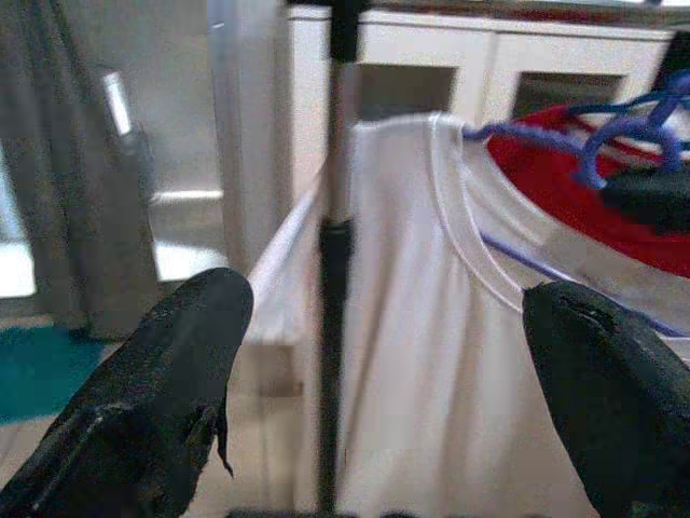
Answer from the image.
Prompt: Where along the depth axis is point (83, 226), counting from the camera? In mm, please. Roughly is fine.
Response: 978 mm

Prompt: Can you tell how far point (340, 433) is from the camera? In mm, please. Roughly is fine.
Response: 496 mm

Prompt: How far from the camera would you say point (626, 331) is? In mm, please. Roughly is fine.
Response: 72 mm

